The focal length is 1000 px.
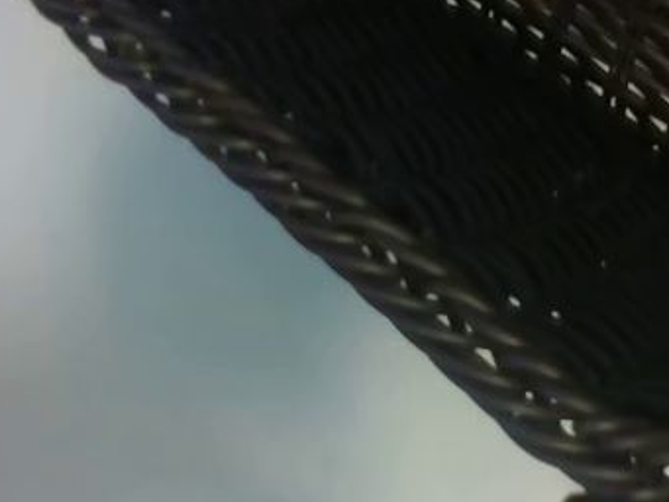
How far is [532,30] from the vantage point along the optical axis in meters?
0.270

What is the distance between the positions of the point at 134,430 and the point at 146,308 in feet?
0.129

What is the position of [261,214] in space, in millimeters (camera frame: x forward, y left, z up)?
(313, 22, 11)

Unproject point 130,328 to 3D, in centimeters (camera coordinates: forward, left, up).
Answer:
(33.2, 6.5, -2.5)

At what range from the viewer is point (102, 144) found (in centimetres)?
33.5

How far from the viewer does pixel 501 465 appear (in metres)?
0.285

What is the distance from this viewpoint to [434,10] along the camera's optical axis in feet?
0.908

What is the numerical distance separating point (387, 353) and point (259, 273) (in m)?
0.048

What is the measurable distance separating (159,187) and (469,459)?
13.0 cm

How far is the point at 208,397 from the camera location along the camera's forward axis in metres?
0.322

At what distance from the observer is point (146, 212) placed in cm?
32.9

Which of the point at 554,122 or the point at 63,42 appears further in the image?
the point at 63,42

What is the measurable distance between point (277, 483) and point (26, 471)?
0.092 metres

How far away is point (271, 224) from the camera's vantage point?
31.2cm

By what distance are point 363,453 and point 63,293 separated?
0.115 meters

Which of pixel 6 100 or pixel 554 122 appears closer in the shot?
pixel 554 122

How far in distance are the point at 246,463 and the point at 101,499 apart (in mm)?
54

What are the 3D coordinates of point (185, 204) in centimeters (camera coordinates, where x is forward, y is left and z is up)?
(32.4, 4.7, 1.5)

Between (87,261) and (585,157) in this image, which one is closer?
(585,157)

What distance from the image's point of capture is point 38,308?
1.134 ft

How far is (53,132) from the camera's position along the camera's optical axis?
343 mm
